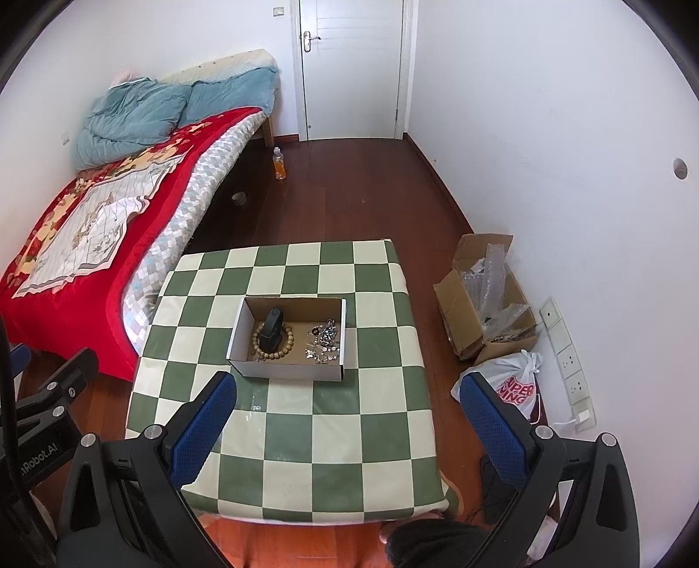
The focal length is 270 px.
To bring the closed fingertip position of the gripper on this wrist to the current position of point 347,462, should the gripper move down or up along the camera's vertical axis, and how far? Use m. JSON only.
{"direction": "down", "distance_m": 0.218}

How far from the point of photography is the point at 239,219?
56.81 inches

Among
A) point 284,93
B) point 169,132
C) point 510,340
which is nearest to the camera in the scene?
point 510,340

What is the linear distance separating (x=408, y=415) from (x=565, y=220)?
75.0 centimetres

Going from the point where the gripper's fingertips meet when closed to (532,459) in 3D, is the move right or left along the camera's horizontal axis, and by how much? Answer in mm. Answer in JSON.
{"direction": "right", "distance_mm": 55}

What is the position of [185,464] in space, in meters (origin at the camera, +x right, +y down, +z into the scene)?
(-0.050, 0.052, 0.060)

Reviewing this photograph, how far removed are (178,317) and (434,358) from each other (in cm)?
84.0

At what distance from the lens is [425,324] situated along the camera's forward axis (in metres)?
1.035

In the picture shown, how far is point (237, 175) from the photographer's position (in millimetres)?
1780

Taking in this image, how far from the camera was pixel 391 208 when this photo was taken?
4.913 ft

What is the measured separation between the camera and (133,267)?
55.2 cm

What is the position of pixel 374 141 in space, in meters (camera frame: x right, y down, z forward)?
(0.245, -1.411, 2.157)

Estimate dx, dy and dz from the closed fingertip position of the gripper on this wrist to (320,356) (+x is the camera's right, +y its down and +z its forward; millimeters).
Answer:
(-49, 69, 340)

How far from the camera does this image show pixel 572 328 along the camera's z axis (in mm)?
611

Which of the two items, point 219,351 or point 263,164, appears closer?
point 219,351

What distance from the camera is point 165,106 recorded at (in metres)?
1.241

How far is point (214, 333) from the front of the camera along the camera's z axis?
0.494 meters

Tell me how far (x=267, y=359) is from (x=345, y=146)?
2158mm

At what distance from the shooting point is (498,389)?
0.701 metres

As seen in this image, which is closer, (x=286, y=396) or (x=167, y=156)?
(x=286, y=396)

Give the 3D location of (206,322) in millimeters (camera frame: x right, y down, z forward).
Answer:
(-295, 54, 508)

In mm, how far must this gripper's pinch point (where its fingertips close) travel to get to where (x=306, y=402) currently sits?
328

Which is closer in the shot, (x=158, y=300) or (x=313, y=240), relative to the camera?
(x=158, y=300)

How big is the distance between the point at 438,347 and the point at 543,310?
425mm

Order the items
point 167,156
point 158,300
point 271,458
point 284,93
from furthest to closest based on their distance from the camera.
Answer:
point 284,93, point 167,156, point 158,300, point 271,458

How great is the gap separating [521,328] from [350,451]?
76.0cm

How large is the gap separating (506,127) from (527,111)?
161 mm
